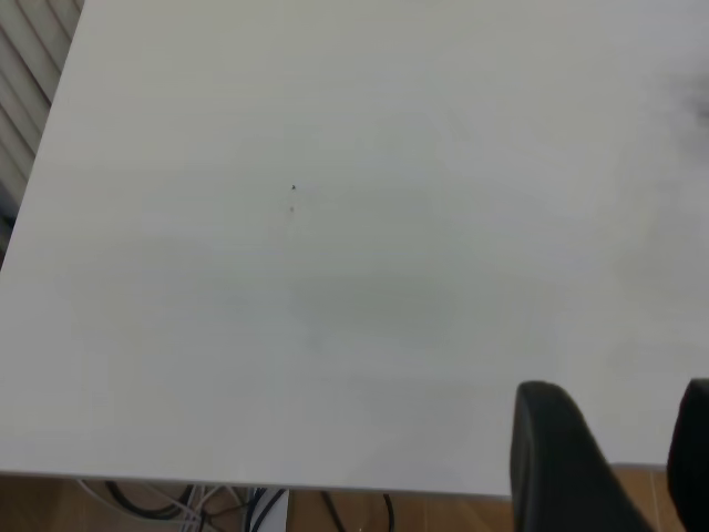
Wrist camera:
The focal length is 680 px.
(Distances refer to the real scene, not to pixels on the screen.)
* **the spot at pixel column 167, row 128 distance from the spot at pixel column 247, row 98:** 73 millimeters
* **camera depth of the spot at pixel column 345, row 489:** 446 millimeters
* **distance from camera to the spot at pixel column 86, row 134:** 580 millimeters
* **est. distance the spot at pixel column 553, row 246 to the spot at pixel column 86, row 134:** 396 millimeters
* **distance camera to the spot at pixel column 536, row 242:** 526 millimeters
